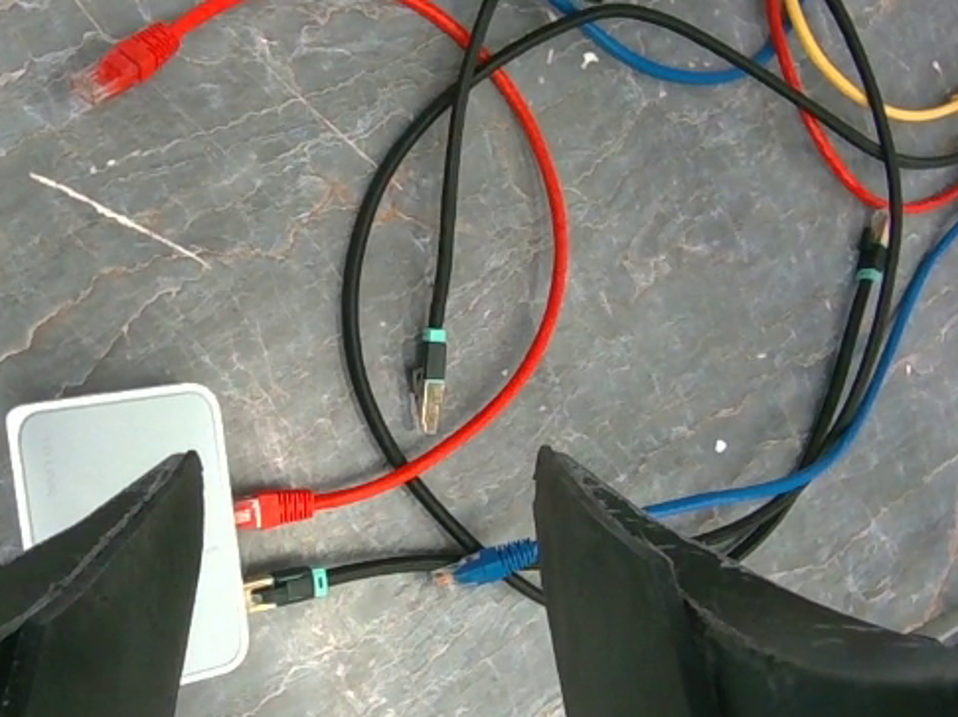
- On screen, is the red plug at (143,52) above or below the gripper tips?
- above
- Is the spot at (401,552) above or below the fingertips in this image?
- below
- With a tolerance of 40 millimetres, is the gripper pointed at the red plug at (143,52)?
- nope
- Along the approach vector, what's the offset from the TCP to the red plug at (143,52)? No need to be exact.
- 19 centimetres
